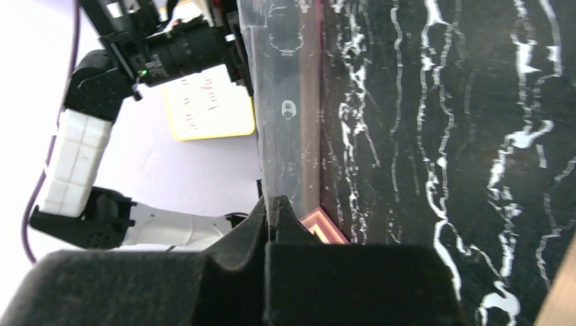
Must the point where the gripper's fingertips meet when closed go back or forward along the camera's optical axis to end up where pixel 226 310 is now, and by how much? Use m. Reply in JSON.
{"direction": "back", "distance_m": 0.100}

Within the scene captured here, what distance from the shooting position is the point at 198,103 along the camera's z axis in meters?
0.799

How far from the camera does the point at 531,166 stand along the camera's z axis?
147mm

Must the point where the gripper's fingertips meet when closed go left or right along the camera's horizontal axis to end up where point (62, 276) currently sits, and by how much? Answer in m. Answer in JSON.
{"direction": "left", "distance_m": 0.017}

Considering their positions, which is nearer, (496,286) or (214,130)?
(496,286)

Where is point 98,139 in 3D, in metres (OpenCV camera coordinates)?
(-0.253, -0.035, 0.390)

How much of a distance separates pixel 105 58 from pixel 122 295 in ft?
1.353

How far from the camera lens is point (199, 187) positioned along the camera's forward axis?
3.010 ft

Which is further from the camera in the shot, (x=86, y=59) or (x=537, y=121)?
(x=86, y=59)

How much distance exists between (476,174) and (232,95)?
2.159 feet

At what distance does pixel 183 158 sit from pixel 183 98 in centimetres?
18.3

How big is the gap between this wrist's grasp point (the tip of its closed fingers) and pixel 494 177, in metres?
0.128

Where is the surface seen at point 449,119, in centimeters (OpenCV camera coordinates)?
(10.6, -3.1, 19.2)

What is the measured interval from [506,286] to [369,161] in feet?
0.497

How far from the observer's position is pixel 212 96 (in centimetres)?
77.6

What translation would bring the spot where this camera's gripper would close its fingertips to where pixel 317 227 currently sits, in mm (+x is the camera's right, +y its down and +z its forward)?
(50, 72, 279)

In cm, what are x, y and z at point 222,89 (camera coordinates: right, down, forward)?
(-17.0, -19.6, 75.9)

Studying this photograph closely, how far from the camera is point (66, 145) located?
382 mm

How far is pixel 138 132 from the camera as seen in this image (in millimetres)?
837

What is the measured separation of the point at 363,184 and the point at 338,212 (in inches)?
3.34

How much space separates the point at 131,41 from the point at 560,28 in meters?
0.381

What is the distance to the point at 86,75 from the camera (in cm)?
34.9

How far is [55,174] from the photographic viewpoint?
0.397 m

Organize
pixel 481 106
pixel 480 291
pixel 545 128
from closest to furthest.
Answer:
pixel 545 128 → pixel 481 106 → pixel 480 291

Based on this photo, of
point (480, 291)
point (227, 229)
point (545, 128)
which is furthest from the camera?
point (227, 229)

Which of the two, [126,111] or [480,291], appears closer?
[480,291]

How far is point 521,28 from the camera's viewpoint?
142mm
